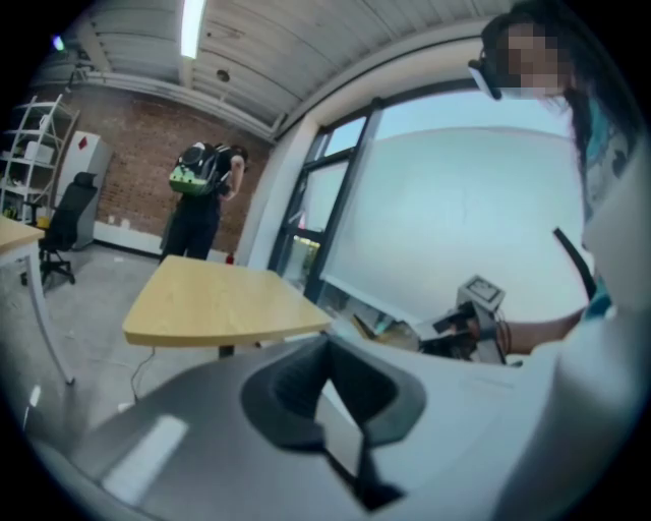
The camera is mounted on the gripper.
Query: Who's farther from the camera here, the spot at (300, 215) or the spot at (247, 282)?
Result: The spot at (300, 215)
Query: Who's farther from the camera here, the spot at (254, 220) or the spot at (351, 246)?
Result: The spot at (254, 220)
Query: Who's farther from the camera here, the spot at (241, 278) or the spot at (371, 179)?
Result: The spot at (371, 179)
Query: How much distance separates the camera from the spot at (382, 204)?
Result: ~98.3 centimeters
